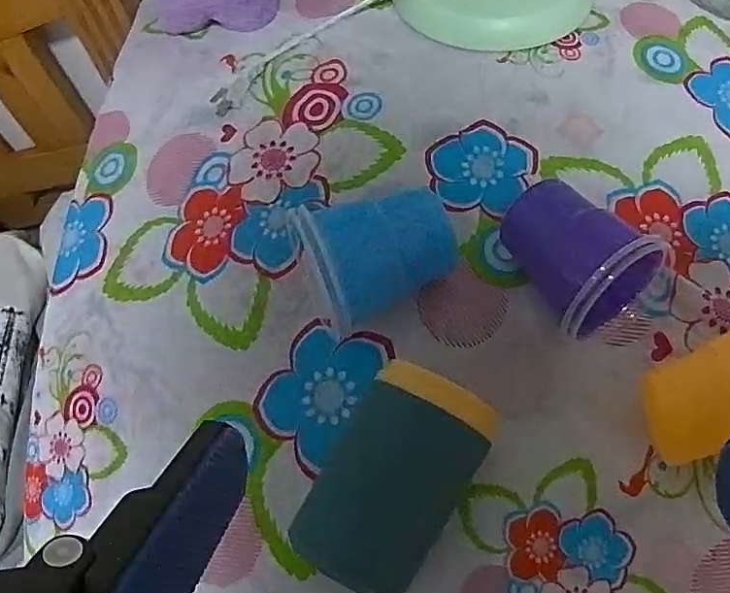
Query: Looking at this photo, what's the depth of the spot at pixel (702, 332)? Reply in plain English.
Result: The spot at pixel (702, 332) sits 317 millimeters from the camera.
Query: what is distance of the spot at pixel (447, 244) to the camera
Reply in plain English.
Result: The scene depth at the spot at pixel (447, 244) is 325 millimeters.
Query: Tell me the distance from the viewpoint to the spot at pixel (488, 43). Reply in plain English.
Result: The camera is separated from the spot at pixel (488, 43) by 437 millimeters.
Query: How far is the spot at pixel (20, 296) from where the picture was taken? Reply in plain English.
Result: From where the picture was taken, the spot at pixel (20, 296) is about 584 millimeters away.
Query: Tell me the distance from the viewpoint to the spot at pixel (653, 254). Reply in plain English.
Result: The camera is separated from the spot at pixel (653, 254) by 302 millimeters.
Query: What distance separates the spot at pixel (146, 134) from the camera? Reply in plain English.
Result: Seen from the camera, the spot at pixel (146, 134) lies at a depth of 457 millimeters.
Query: Please tell me the depth of the spot at pixel (179, 405) as seen from the camera. Reply in plain English.
Result: The range from the camera to the spot at pixel (179, 405) is 354 millimeters.
Query: Estimate the distance that separates the spot at pixel (447, 244) and the spot at pixel (653, 254). Reply in plain English.
Result: The spot at pixel (653, 254) lies at a distance from the spot at pixel (447, 244) of about 116 millimeters.
